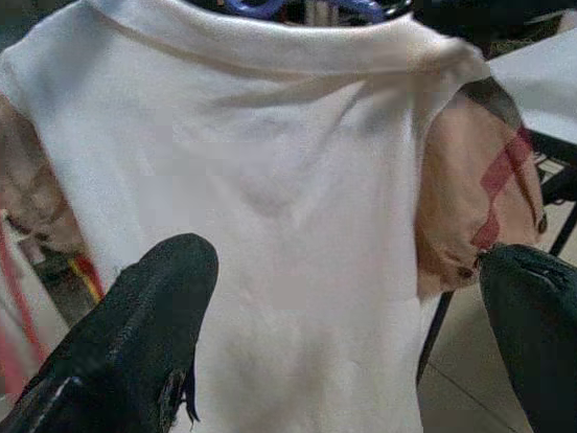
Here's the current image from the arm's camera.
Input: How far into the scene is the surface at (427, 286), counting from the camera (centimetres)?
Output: ~35.8 centimetres
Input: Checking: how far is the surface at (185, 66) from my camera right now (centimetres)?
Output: ~27.0 centimetres
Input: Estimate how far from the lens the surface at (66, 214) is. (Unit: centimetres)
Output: ~35.8 centimetres
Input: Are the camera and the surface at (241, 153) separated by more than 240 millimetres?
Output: yes
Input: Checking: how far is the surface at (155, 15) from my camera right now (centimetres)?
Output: ~25.2 centimetres
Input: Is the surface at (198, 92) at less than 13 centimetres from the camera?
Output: no
